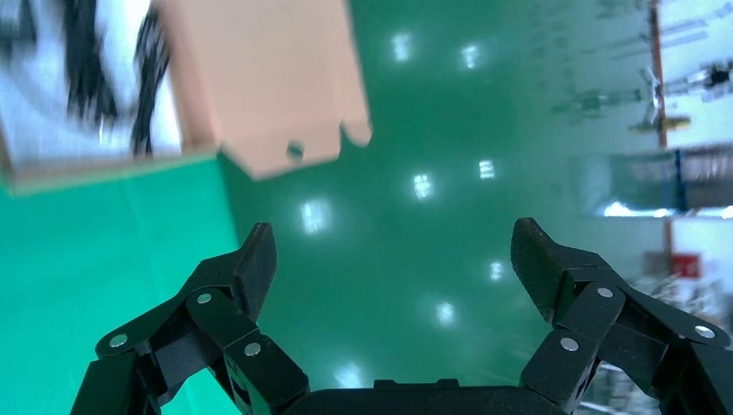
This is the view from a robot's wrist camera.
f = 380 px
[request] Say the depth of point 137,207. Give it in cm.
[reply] Point 137,207 sits about 40.1 cm away.
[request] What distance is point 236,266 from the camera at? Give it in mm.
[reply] I'd say 115 mm.
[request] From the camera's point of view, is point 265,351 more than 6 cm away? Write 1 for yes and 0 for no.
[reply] 1
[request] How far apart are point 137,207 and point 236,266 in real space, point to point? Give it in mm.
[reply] Looks like 354 mm.
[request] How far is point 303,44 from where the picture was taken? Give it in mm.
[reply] Depth: 459 mm.
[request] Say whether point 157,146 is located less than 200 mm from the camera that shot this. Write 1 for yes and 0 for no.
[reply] 0
